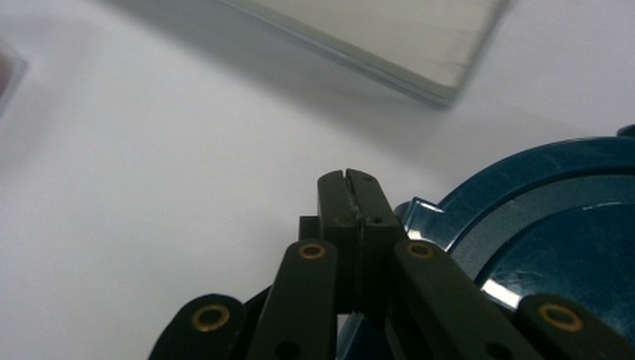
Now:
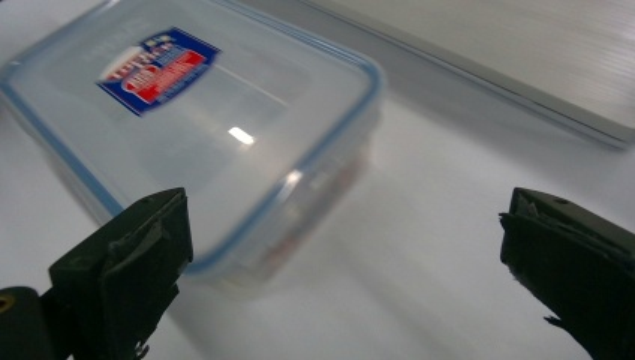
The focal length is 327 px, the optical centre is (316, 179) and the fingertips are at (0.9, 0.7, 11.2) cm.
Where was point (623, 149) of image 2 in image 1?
[447, 105]
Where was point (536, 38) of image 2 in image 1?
out of view
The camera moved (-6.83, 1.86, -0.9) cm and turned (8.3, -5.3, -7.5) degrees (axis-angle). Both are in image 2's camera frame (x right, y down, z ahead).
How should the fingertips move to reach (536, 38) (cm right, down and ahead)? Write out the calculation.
Same point in image 1: out of view, so can't triangulate
Estimated depth ≈ 21.5 cm
Right of the camera ≈ 14.6 cm
Down from the camera ≈ -9.4 cm
From the fingertips = (right, down, depth) − fingertips = (14.6, -9.4, 21.5) − (0.9, 0.7, 11.2) = (13.7, -10.1, 10.3) cm
Would the fingertips close on that exact spot? no
